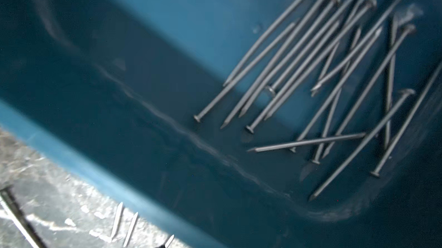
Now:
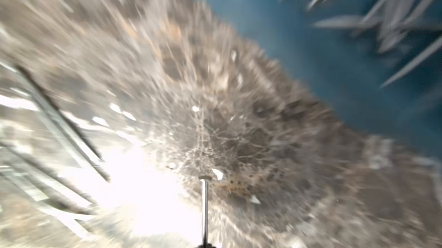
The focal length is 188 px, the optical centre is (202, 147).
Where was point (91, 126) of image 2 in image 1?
[60, 229]
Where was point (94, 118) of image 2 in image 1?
[63, 221]
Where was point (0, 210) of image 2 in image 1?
out of view
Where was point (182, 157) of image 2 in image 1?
out of view
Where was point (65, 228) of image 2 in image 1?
out of view
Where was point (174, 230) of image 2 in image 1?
out of view
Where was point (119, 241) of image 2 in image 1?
out of view
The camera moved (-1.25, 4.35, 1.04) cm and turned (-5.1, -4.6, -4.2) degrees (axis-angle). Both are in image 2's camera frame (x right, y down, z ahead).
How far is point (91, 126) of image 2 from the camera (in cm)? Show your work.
Same point in image 1: (60, 229)
Lens distortion: small, but non-square pixels can throw off triangulation
Depth ≈ 11.9 cm
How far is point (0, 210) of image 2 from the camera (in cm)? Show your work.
Same point in image 1: out of view, so can't triangulate
Depth ≈ 13.7 cm
